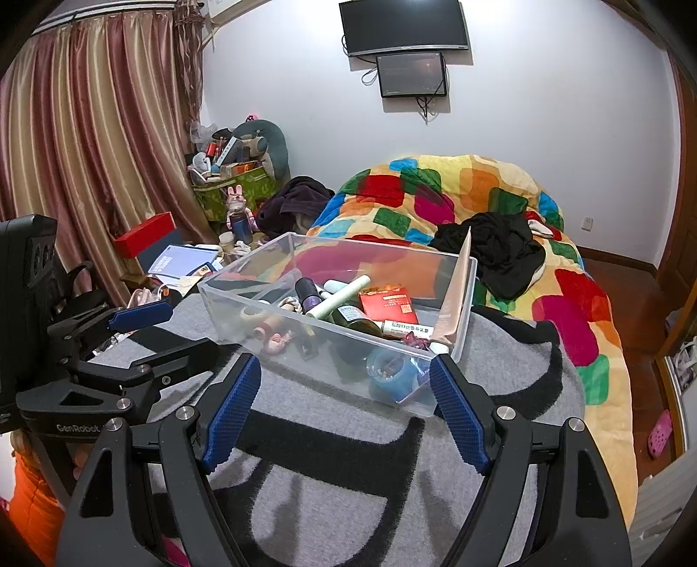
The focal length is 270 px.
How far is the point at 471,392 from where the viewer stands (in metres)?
0.077

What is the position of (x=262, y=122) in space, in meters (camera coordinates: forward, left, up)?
(1.638, 0.585, 1.219)

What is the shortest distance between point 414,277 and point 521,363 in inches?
6.22

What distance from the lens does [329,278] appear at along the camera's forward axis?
371 millimetres

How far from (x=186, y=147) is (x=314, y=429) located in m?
2.262

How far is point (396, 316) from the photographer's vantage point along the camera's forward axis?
0.278m

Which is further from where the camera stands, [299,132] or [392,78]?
[299,132]

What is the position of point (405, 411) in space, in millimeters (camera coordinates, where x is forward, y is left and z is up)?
(199, -51, -99)

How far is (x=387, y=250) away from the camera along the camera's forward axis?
0.310m

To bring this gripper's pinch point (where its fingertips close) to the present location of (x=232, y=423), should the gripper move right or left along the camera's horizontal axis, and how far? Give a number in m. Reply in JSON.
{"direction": "left", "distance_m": 0.036}

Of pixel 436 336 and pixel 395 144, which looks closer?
pixel 436 336

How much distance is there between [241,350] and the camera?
0.276 meters

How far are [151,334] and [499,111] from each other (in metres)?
1.826

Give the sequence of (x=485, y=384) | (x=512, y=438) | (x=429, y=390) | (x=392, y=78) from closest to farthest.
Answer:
(x=512, y=438), (x=429, y=390), (x=485, y=384), (x=392, y=78)

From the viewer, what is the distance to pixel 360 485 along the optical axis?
147 mm

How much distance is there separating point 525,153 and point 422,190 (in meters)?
1.091

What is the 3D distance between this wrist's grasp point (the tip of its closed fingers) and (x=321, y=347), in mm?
79

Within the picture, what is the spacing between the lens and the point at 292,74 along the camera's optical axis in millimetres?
1404

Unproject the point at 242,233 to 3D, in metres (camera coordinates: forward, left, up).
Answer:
(1.161, 0.459, 0.256)

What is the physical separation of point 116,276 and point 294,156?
5.034 feet

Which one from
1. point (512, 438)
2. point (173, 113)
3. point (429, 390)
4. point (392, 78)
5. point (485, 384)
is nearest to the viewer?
point (512, 438)

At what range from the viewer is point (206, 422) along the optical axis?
0.063m

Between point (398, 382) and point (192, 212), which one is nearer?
point (398, 382)

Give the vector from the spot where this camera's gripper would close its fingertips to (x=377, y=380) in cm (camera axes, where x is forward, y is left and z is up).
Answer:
(6.5, -2.5, -3.3)

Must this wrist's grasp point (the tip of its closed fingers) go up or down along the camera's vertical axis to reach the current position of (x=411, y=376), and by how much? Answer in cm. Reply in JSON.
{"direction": "down", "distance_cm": 2.3}

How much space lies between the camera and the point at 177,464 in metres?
0.046

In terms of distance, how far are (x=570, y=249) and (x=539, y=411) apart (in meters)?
0.666
